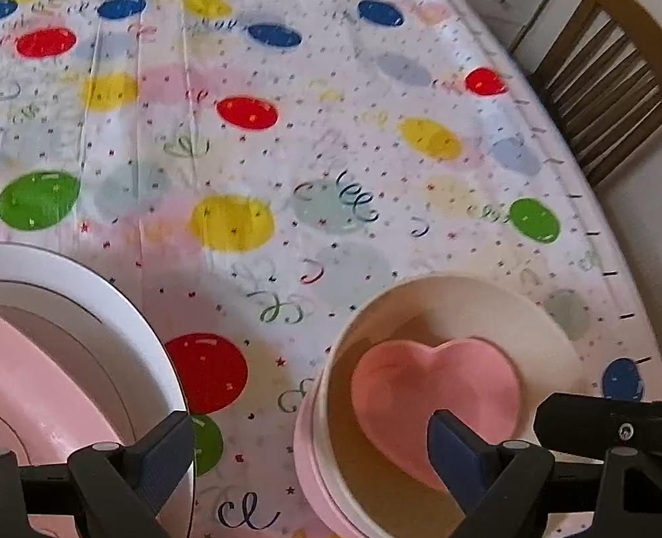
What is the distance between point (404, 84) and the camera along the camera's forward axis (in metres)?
0.40

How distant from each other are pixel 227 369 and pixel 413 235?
0.15 metres

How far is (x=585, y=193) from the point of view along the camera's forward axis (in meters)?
0.41

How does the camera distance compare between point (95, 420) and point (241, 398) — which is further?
point (241, 398)

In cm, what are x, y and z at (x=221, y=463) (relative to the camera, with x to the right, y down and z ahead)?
(-5.1, 9.1, 21.6)

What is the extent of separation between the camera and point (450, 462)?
0.11 metres

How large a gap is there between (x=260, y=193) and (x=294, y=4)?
239 mm

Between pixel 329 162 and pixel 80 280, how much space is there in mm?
183

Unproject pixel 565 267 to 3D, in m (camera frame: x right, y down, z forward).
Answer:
(0.177, -0.004, 0.346)

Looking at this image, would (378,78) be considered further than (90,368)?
Yes

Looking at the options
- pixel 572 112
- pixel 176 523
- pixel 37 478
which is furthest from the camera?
pixel 572 112

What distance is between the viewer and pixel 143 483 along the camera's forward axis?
3.76 inches

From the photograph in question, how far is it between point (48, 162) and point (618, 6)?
3.781 feet

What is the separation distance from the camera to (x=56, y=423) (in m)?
0.17

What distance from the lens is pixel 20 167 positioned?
260 mm

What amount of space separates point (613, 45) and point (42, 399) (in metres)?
1.22

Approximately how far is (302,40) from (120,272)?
26.0 centimetres

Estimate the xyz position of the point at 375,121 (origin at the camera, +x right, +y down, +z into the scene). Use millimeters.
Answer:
(34, -112, 365)

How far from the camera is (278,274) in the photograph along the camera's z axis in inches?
10.84

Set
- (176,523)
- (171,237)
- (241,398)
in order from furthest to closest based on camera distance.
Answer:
1. (171,237)
2. (241,398)
3. (176,523)

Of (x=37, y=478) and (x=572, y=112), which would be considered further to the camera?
(x=572, y=112)

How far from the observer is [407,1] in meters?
0.49

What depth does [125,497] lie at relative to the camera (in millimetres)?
72
